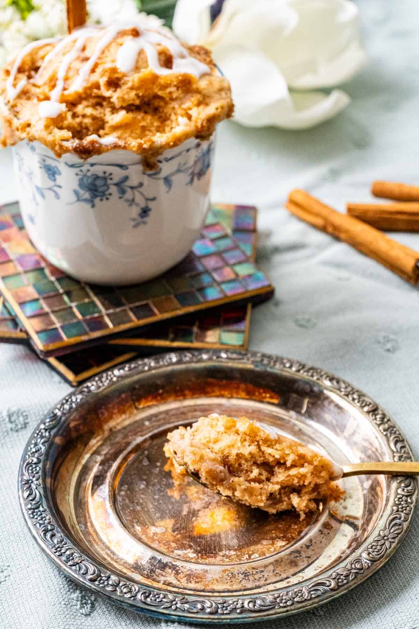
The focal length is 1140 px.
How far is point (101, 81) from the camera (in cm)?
47.6
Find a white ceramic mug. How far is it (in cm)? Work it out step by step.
Pixel: (114, 210)
Edge pixels: (22, 210), (206, 208)
Span in the image = √((206 − 22)² + (210 − 208)²) = 184 px
Actual span ≈ 8.0 cm
Depth = focal length × actual span / span in the image = 1140 × 8.0 / 184 = 49.6 cm
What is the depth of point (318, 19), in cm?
67.8
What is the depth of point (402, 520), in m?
0.407
